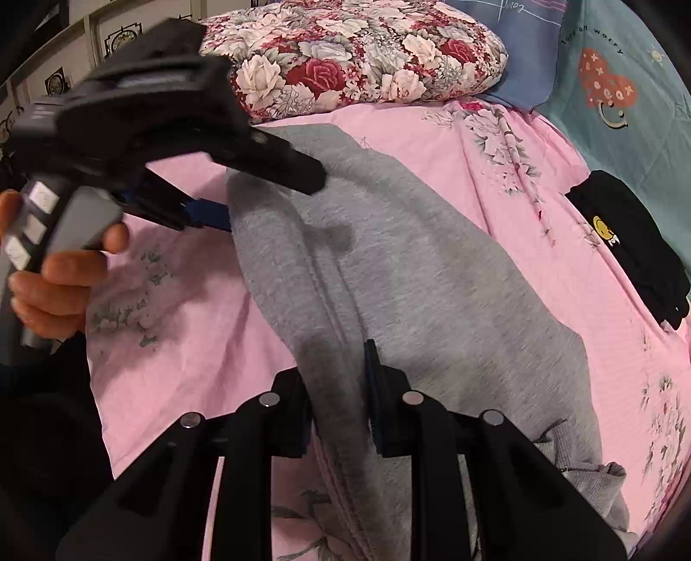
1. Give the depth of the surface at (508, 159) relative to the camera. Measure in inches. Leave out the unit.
11.9
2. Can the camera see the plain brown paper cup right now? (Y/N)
N
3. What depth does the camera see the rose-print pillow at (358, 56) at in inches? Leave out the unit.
10.9
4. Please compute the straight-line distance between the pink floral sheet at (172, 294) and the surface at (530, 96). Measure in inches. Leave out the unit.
25.3
